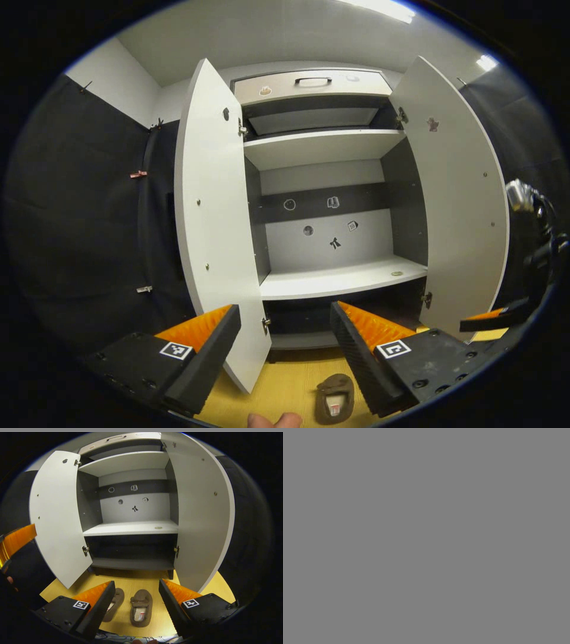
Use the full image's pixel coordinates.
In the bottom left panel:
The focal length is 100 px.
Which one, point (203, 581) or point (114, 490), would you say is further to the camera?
point (114, 490)

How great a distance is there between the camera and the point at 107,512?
64.4cm

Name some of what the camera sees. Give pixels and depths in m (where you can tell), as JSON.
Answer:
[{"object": "shoe cabinet", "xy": [131, 527], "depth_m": 0.456}, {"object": "yellow floor", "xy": [157, 620]}]

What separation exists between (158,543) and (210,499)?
0.530 m

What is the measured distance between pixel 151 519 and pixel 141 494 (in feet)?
0.695

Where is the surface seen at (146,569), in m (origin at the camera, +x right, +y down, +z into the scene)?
(0.025, 0.169, 0.427)

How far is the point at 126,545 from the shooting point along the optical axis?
0.668 metres

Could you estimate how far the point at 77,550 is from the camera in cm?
37.1

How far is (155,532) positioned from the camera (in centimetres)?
40.8

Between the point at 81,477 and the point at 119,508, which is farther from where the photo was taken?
the point at 119,508

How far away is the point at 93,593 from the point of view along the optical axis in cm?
9.0

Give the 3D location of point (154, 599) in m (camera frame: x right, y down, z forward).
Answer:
(0.066, 0.324, 0.349)

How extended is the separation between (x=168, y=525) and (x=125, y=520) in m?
0.331

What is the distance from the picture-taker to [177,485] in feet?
0.933

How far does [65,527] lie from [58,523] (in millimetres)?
42

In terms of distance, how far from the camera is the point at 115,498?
23.59 inches

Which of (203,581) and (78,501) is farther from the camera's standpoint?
(78,501)

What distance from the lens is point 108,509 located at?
634 millimetres
